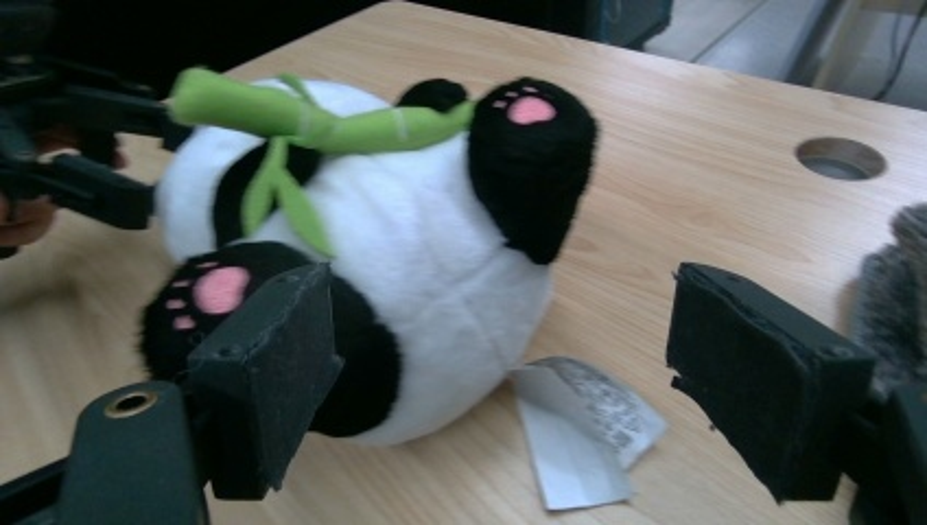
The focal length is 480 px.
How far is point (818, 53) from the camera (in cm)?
133.8
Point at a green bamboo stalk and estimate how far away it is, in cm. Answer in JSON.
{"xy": [318, 121], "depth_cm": 17.0}
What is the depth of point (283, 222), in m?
0.153
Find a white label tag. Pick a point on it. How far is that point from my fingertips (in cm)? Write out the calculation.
Where the fingertips would meet: at (500, 289), depth ≈ 11.2 cm
White label tag: at (580, 427), depth ≈ 20.7 cm
Ahead = object depth - fingertip depth = 20.7 - 11.2 = 9.5 cm
Right of the fingertips ≈ 4.3 cm
Down from the fingertips ≈ 6.6 cm
Distance = √(ahead² + right² + down²) = √(9.5² + 4.3² + 6.6²) = 12.3 cm
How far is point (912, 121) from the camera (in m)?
0.327
